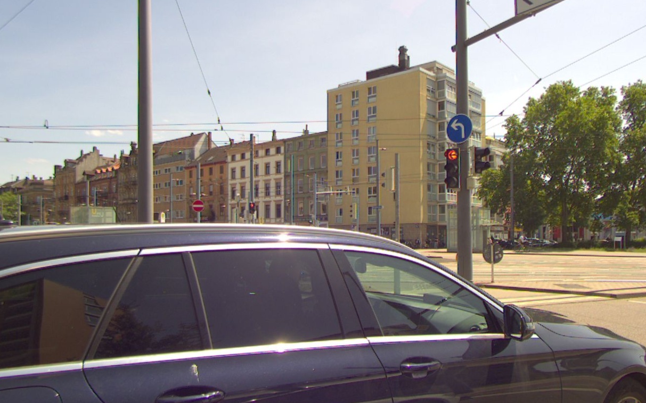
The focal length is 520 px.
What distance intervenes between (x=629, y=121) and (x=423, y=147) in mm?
25750

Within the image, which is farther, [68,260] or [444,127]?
[444,127]

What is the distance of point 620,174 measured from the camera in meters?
65.2

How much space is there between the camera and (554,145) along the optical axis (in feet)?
208

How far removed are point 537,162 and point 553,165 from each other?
323cm

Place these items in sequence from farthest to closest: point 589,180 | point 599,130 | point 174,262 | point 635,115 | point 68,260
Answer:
point 589,180
point 635,115
point 599,130
point 174,262
point 68,260

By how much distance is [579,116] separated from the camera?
59434 millimetres

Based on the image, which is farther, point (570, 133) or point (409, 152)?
point (409, 152)

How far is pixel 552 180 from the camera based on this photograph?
77252mm

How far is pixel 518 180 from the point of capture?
218 ft

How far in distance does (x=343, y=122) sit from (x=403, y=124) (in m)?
10.00

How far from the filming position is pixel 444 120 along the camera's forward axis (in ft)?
37.4

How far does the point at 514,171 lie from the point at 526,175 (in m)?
2.06

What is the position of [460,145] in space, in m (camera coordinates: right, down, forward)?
(19.48, -7.51, 76.06)

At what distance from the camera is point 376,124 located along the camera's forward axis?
73.5m

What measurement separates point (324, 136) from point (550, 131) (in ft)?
102

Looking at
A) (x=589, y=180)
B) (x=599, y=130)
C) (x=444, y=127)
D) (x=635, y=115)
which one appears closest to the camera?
(x=444, y=127)

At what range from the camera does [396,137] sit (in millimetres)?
71415

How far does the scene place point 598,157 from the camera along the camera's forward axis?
62481 mm

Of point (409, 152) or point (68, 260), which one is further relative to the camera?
point (409, 152)

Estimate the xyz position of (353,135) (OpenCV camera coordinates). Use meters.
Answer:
(4.28, -9.15, 76.88)

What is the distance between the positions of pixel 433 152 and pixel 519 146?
35.8 feet

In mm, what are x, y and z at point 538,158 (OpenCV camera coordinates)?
(26451, -4994, 66501)
